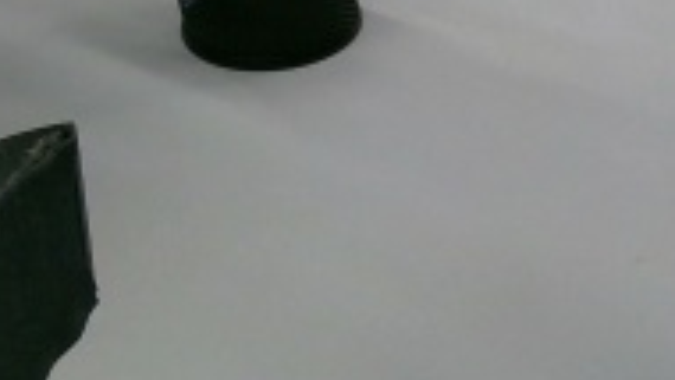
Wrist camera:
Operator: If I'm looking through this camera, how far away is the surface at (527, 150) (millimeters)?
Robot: About 277 millimetres.
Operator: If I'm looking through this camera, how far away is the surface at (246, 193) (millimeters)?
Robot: About 267 millimetres.
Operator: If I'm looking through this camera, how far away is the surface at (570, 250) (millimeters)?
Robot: About 240 millimetres.
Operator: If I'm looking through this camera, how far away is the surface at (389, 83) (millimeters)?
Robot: About 315 millimetres.
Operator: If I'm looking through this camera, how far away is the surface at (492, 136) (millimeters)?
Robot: About 284 millimetres.
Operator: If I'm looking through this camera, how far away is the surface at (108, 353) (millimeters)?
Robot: About 220 millimetres.
